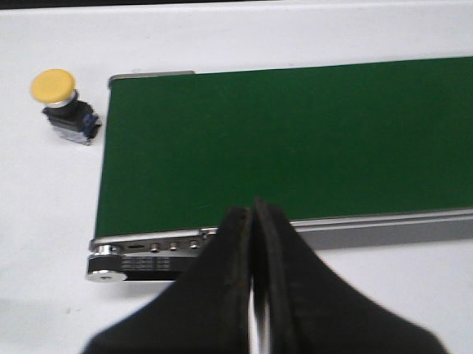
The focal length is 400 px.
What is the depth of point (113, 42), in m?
0.491
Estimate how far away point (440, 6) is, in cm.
53.2
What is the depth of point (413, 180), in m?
0.315
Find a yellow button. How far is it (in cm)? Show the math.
Pixel: (53, 85)
Edge pixels: (31, 86), (74, 86)
Span in the image = 74 - 31 = 43 px
Actual span ~ 3.6 cm
Depth = focal length * actual span / span in the image = 400 * 3.6 / 43 = 33.5 cm
